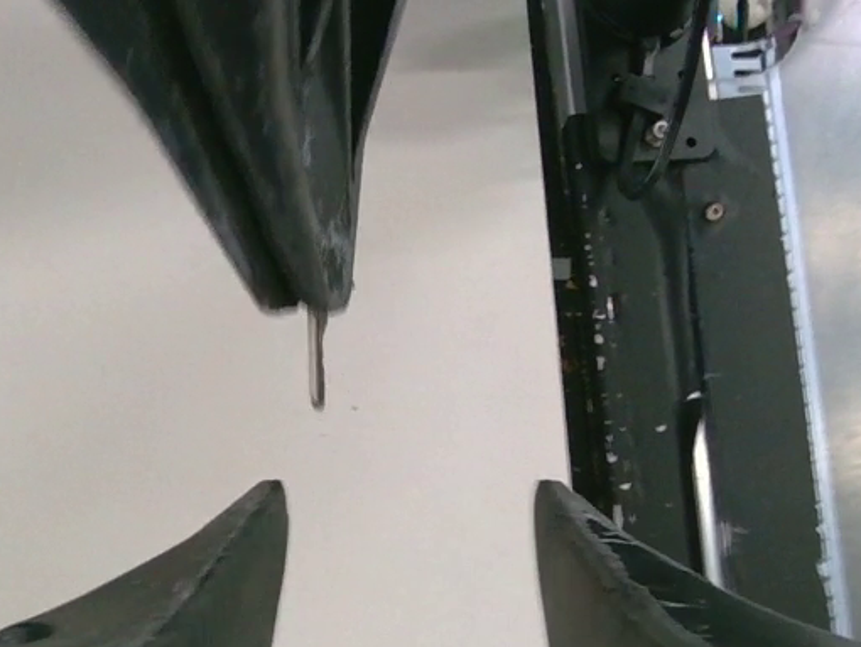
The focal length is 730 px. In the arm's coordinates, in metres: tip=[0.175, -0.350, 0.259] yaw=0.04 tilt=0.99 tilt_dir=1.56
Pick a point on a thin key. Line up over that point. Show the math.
Thin key: at (314, 379)
Going straight down, the gripper lands at: (386, 485)
Offset right in the picture: about -0.040 m
Offset up in the picture: about 0.058 m
Picture right, in the arm's axes = (cos(yaw), sin(yaw)) = (cos(0.04), sin(0.04)) = (0.999, 0.040)
Picture up, in the arm's axes = (-sin(yaw), cos(yaw)) = (-0.040, 0.999)
Move = offset right * picture right + offset up * picture up = -0.040 * (0.999, 0.040) + 0.058 * (-0.040, 0.999) = (-0.042, 0.056) m
New position = tip + move = (0.175, -0.350) + (-0.042, 0.056) = (0.133, -0.294) m
Distance to move = sqrt((-0.042)^2 + 0.056^2) = 0.070 m
Lined up already (within 0.02 m)? 0.070 >= 0.02, so no
